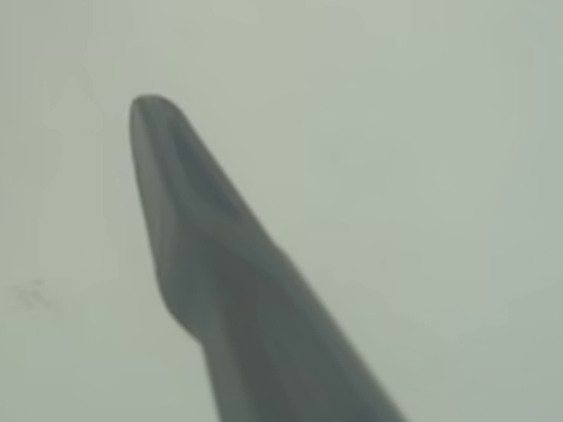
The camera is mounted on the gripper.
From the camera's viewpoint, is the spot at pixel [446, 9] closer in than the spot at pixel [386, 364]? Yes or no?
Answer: Yes
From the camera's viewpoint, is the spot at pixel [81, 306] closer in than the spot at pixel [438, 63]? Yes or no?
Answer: No
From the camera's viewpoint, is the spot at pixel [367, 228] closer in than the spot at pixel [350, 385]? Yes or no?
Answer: No
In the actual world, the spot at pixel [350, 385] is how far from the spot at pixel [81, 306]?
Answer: 95.6cm
